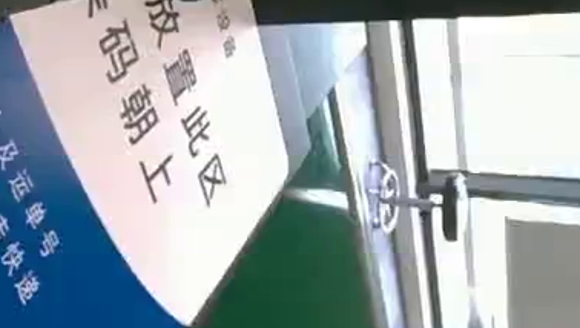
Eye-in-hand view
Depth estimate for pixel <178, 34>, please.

35cm

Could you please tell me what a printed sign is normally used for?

It is normally used to give people information or instructions.

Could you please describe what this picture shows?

A tilted close-up shows a white and blue sign with Chinese text on the left, a green surface below it, and a bright window or door frame with a round fitting on the right.

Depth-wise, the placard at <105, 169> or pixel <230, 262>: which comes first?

The placard at <105, 169>

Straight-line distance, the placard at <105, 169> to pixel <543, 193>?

222cm

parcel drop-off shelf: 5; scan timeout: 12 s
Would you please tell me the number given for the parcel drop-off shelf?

The number given for the parcel drop-off shelf is 5.

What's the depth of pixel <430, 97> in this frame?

236cm

